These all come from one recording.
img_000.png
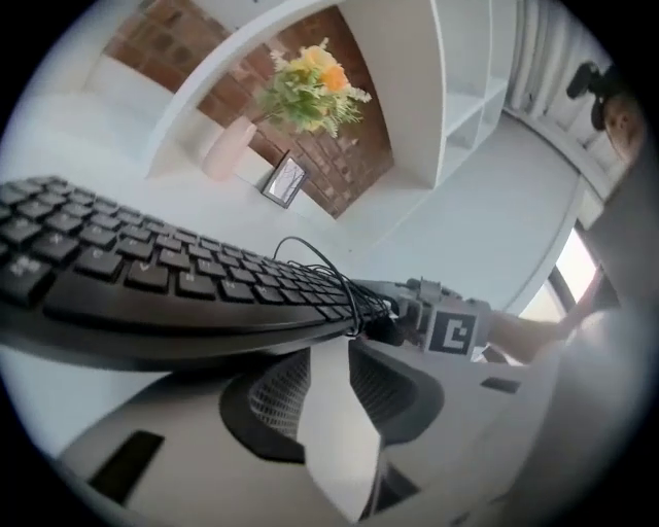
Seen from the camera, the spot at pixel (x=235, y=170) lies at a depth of thirty-three centimetres.
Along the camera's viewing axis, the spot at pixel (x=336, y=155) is fifty-six centimetres out.
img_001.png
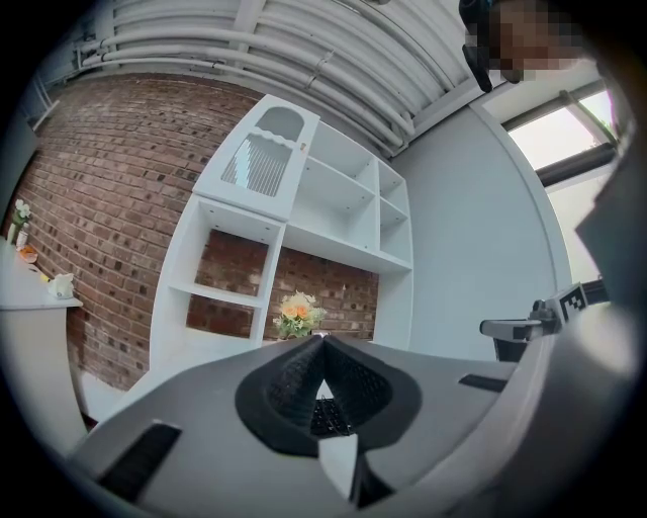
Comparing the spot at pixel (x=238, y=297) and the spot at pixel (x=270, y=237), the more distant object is the spot at pixel (x=270, y=237).
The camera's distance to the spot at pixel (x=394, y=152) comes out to one hundred thirty-four centimetres.
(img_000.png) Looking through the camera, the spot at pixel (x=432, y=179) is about fifty-two centimetres away.
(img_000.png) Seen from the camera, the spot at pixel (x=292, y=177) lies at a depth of forty-four centimetres.
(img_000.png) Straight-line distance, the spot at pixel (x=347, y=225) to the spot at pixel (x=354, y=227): four centimetres.
